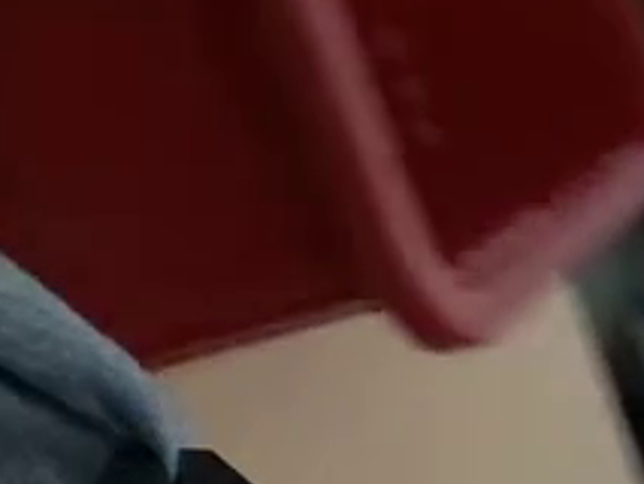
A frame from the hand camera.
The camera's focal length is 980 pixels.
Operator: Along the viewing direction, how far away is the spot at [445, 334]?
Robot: 0.293 m
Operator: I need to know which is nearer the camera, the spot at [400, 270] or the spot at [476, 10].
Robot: The spot at [400, 270]
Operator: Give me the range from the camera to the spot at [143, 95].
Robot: 0.318 m
